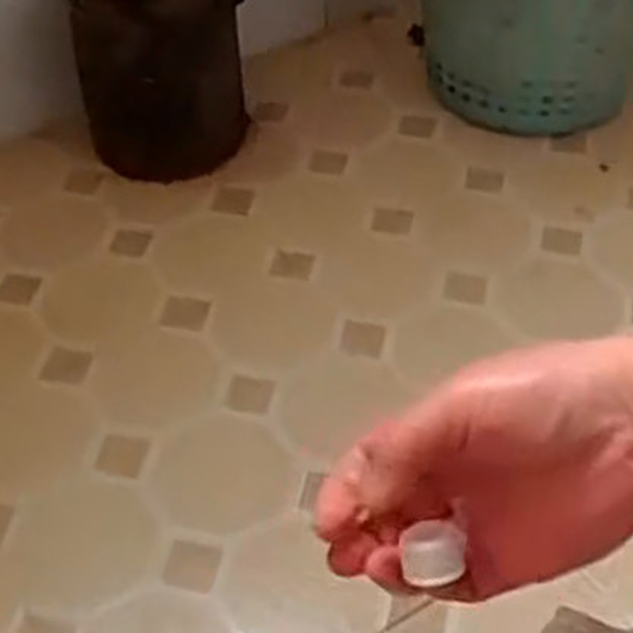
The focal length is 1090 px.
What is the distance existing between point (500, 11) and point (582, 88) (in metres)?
0.11

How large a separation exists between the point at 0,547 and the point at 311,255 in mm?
325

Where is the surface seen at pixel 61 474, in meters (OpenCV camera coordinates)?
(-0.171, 0.106, 0.734)

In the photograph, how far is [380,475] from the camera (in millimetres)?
391

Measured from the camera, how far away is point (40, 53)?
100.5cm

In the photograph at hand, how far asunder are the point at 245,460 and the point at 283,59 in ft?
1.64

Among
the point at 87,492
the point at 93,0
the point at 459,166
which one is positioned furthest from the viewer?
the point at 459,166

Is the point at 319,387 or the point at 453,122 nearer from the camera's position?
the point at 319,387

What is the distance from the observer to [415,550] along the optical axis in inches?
15.74

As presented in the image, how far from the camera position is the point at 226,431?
760 millimetres

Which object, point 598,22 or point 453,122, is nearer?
point 598,22

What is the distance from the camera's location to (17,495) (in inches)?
28.45

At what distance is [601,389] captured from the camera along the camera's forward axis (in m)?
0.37

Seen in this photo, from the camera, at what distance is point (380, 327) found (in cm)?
81.5

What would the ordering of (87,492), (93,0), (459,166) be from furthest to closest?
(459,166)
(93,0)
(87,492)

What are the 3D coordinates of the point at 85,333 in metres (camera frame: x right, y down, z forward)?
(-0.173, 0.013, 0.813)

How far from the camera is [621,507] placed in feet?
1.25

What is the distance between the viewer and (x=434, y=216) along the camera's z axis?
0.90 meters

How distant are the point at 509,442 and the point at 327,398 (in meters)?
0.40

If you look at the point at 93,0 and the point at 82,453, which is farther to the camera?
the point at 93,0

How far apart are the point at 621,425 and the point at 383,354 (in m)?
0.43

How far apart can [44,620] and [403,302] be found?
34.4cm

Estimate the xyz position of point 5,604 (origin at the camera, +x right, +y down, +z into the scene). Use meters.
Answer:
(-0.188, 0.173, 0.664)
